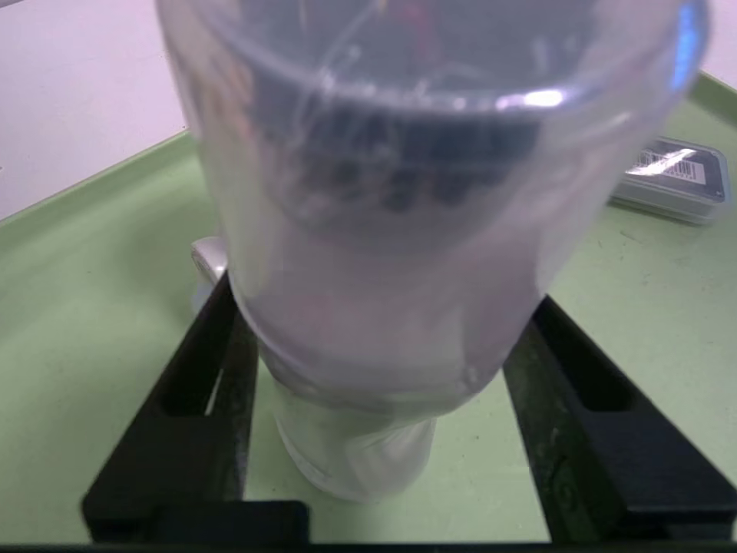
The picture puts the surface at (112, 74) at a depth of 24.7 cm.
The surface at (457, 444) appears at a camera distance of 16.7 cm.
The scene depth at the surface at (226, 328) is 10.5 cm.
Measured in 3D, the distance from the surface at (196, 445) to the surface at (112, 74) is 23.9 cm.
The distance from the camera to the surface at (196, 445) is 7.8 cm.
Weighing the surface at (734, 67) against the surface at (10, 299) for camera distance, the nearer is the surface at (10, 299).
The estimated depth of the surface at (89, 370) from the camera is 16.5 cm.
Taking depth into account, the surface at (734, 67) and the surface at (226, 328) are 33.1 cm apart.
